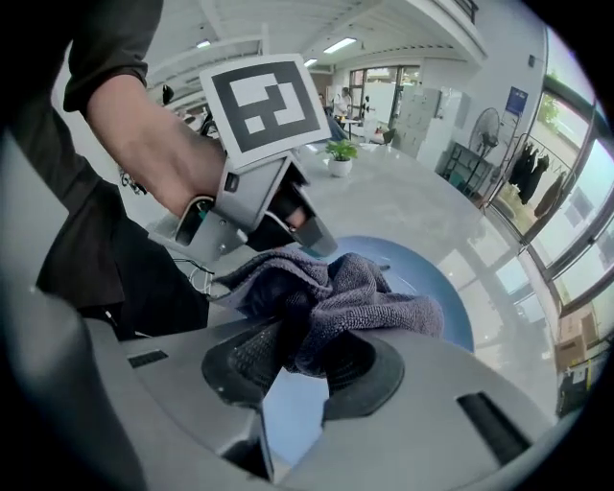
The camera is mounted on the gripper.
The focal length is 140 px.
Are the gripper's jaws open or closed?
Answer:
The jaws are partly open, with the grey cloth between their tips.
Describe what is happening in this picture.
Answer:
A wide-angle gripper camera shows a grey cloth held at the jaws over a blue round plate, with a person's arm and another device bearing a black-and-white square marker nearby in a bright indoor room.
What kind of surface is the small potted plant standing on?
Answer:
It is standing on a shiny, light-coloured tabletop.
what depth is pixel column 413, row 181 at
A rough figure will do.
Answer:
That's 36 cm.
